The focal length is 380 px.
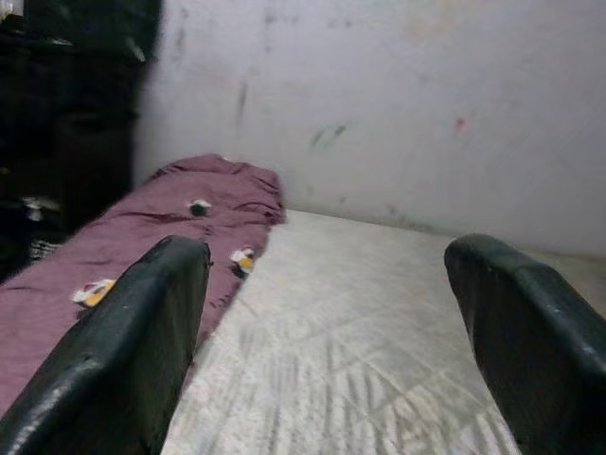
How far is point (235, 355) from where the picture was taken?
0.679m

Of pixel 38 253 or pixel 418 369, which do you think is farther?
pixel 38 253

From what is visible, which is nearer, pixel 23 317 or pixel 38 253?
pixel 23 317

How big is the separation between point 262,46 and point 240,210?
0.535 m

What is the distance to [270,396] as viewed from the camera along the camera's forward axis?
0.609 meters

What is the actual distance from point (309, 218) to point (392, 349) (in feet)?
2.110

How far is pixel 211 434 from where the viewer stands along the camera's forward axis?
0.536 meters

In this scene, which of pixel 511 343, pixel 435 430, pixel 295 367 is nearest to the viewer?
pixel 511 343

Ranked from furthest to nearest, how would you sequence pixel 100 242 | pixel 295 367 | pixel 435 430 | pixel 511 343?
1. pixel 100 242
2. pixel 295 367
3. pixel 435 430
4. pixel 511 343

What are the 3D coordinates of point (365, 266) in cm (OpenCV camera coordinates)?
(16.7, 11.7, 104.9)

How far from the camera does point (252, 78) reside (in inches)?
49.84

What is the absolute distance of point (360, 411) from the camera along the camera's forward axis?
60.3 centimetres

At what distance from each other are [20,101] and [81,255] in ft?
1.398

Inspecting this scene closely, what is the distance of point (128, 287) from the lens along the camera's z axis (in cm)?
6.9

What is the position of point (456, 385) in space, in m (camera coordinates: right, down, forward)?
(0.272, 0.287, 0.683)

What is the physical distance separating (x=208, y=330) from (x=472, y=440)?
47.2cm

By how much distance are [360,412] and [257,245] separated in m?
0.539

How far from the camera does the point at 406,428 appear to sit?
585mm

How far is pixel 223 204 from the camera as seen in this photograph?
1.171m

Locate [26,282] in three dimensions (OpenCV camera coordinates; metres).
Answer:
(-0.566, 0.118, 0.782)

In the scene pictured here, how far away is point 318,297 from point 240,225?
0.349 meters

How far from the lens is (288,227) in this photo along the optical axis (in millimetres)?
1223

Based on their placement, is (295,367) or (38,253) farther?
(38,253)
